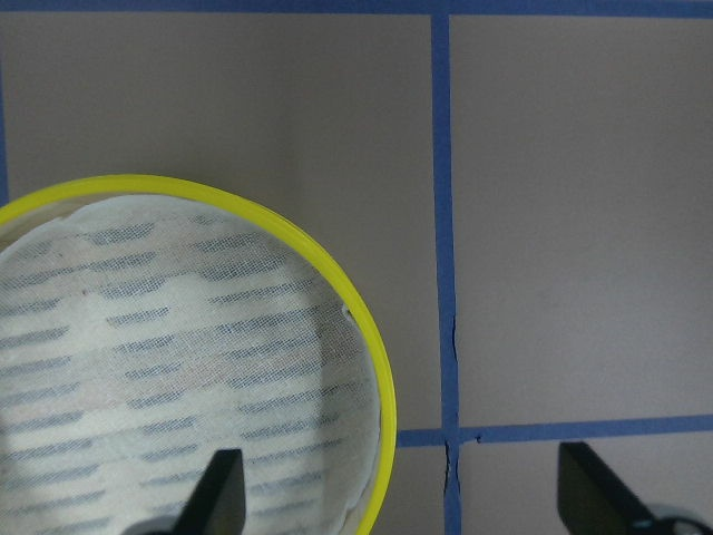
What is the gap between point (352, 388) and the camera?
0.844 feet

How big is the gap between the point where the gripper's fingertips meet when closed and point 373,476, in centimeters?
10.1

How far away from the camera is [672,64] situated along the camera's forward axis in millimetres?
287

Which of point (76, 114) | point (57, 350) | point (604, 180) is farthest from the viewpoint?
point (604, 180)

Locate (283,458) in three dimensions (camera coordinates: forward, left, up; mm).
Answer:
(260, 40, -98)

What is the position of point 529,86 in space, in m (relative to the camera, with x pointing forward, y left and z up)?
(0.282, -0.091, 0.097)

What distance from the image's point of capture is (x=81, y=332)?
0.247 m

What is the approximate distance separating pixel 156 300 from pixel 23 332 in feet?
0.208

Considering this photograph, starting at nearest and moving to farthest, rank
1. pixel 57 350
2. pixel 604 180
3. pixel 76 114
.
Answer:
pixel 57 350, pixel 76 114, pixel 604 180

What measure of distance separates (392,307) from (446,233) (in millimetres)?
50

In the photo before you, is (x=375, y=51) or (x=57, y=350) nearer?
(x=57, y=350)

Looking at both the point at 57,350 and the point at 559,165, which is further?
the point at 559,165

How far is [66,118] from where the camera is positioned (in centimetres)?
26.7

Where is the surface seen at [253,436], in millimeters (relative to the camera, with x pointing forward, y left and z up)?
(258, 55, -86)

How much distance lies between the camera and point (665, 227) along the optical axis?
29.3 cm

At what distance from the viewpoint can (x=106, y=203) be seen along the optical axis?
22.7 centimetres

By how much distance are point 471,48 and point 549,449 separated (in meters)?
0.230

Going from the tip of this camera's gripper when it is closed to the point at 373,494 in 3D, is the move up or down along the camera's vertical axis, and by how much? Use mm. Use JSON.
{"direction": "down", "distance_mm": 51}

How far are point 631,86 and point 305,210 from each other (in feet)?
0.635

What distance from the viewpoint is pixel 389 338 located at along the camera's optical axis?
0.285 metres

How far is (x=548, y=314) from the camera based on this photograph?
291 mm

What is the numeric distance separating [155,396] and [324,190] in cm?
13.5

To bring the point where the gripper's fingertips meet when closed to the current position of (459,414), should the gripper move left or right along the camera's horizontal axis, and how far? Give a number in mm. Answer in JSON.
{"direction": "right", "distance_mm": 44}

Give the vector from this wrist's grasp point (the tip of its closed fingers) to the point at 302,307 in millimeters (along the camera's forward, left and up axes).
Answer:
(96, 41, 39)

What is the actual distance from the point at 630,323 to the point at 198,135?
0.262 metres

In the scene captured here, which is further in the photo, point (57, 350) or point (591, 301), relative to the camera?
point (591, 301)

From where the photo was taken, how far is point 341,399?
258 mm
